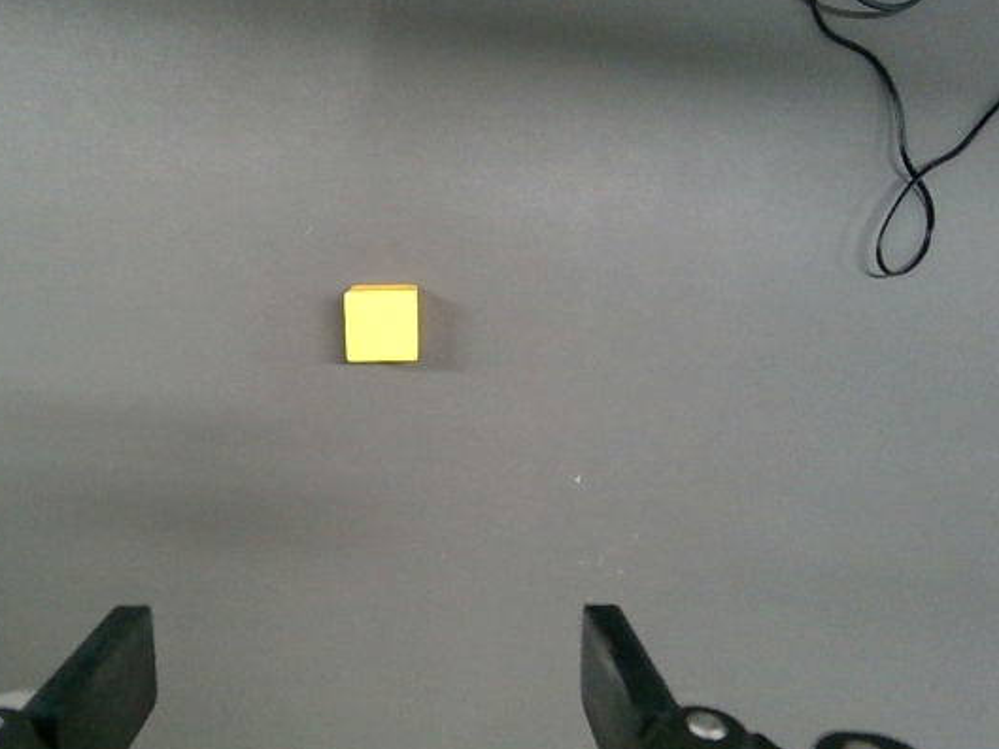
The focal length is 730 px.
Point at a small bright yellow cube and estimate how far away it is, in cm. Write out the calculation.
Position in the image: (382, 312)
Opposite edges: (381, 285), (381, 361)
Apparent size = 361 - 285 = 76 px
Physical size ~ 5.2 cm
Depth = focal length * physical size / apparent size = 730 * 5.2 / 76 = 49.9 cm
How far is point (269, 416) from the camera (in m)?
0.57
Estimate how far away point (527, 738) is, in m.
0.62
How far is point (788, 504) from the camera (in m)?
0.57
